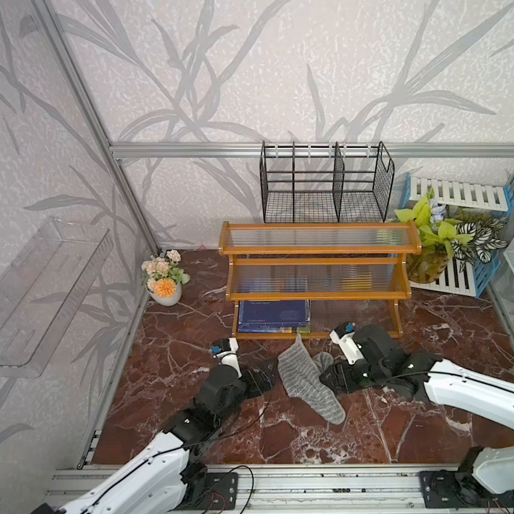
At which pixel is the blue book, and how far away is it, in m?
(293, 317), 0.995 m
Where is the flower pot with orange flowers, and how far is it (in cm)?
(164, 279), 99.5 cm
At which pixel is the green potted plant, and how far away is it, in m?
(444, 238), 0.924 m
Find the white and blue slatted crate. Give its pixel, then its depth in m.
(497, 202), 0.974 m
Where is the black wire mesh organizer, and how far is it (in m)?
(301, 184), 1.073 m
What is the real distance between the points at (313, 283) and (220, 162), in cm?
47.1
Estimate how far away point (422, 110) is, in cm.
90.7
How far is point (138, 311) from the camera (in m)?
1.11
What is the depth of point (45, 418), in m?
0.76
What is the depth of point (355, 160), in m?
1.02
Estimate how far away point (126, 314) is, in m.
1.09
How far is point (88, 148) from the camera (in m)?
0.91
